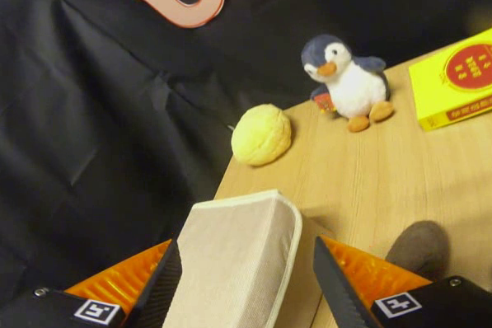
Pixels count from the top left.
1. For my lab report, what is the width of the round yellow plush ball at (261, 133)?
15.1 centimetres
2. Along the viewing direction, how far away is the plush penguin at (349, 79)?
51.0 centimetres
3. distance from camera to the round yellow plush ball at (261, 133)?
64.0 centimetres
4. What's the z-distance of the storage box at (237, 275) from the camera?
26.4 centimetres
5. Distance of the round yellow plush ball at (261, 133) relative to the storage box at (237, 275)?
42.0 centimetres
